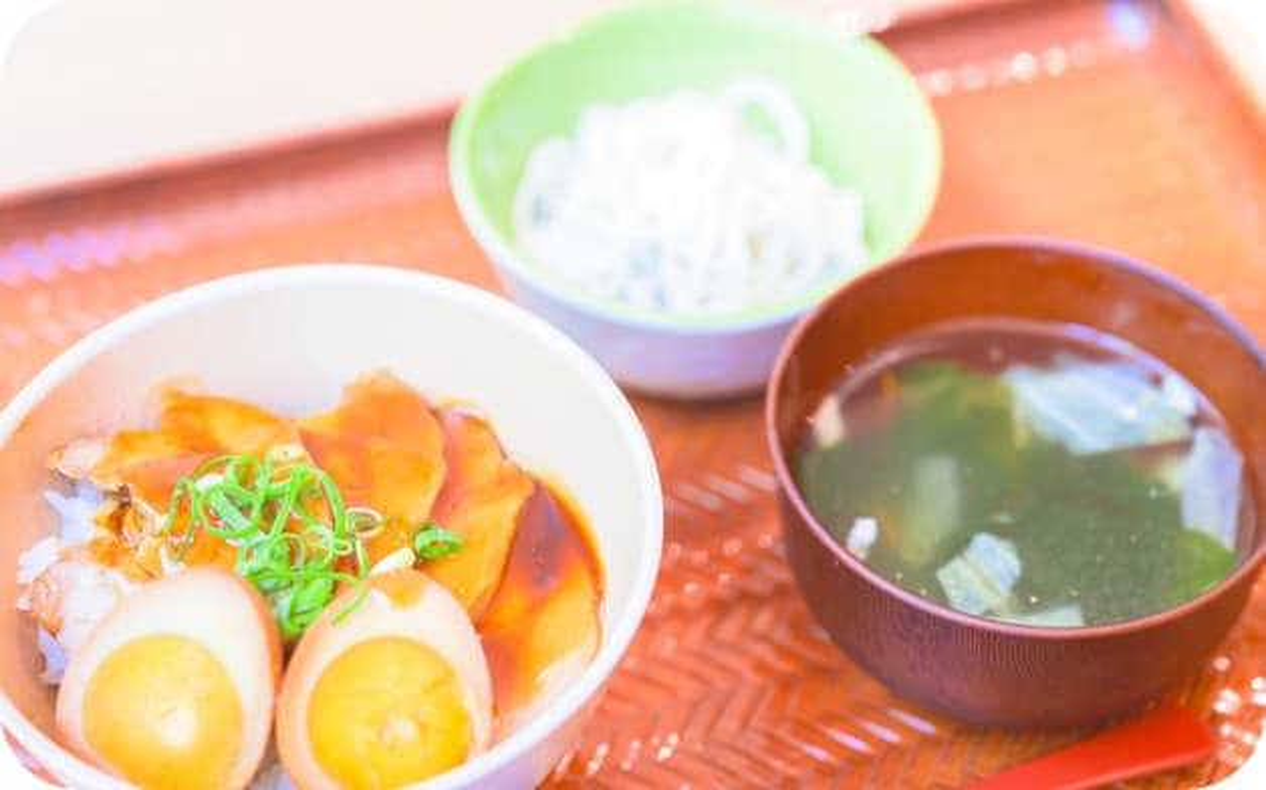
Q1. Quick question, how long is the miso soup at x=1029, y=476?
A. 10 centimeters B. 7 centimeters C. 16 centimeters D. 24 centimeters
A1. A.

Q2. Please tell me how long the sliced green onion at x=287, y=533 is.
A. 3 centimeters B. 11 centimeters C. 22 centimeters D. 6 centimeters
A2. D.

